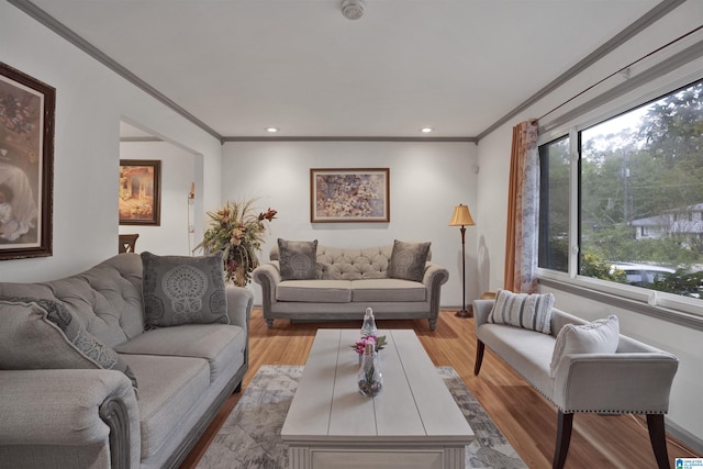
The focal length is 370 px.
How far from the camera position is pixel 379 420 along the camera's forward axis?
145 cm

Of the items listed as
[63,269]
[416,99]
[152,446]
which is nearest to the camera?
[152,446]

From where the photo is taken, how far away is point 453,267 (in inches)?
215

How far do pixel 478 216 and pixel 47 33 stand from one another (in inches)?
197

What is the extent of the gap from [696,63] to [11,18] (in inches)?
153

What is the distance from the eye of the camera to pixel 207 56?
2895 millimetres

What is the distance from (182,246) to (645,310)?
5545 millimetres

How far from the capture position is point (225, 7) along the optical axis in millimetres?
2254

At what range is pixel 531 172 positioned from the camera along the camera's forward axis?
11.8ft

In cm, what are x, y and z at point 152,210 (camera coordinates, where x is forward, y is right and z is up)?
(565, -305, 37)

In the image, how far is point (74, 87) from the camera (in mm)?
2596

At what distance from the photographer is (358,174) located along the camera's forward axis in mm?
5414

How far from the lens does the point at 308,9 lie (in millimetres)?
2273

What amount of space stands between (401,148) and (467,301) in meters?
2.46

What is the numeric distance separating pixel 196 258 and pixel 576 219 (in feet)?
10.3

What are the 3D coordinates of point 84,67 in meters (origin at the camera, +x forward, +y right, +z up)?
(2.69, -1.95, 1.22)

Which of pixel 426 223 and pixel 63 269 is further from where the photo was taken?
pixel 426 223

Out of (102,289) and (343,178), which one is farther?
(343,178)

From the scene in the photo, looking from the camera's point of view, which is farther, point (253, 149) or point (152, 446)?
point (253, 149)

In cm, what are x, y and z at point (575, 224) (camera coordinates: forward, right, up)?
(323, 196, 9)

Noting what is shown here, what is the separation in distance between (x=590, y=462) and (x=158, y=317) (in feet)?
8.61

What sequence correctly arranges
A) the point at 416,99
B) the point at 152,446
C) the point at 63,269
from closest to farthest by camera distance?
the point at 152,446
the point at 63,269
the point at 416,99

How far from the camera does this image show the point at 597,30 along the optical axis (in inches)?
98.3
